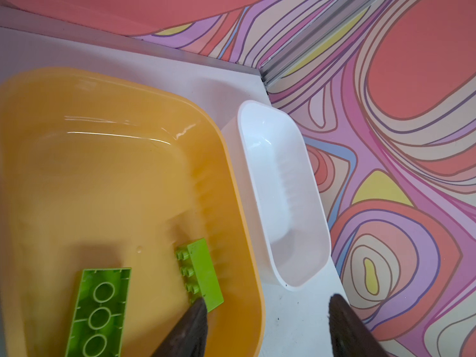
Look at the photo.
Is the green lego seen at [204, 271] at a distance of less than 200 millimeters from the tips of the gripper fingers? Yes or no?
Yes.
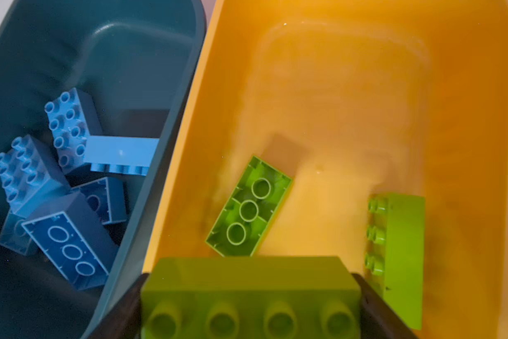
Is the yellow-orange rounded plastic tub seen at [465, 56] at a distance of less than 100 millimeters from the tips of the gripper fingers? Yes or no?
No.
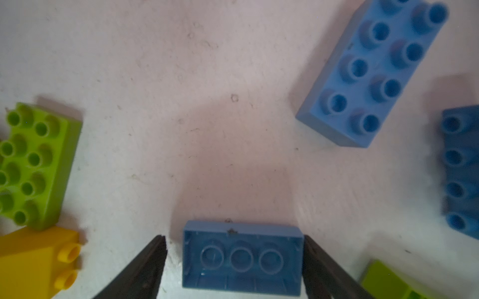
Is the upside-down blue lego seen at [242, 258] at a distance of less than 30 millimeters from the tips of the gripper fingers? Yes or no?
Yes.
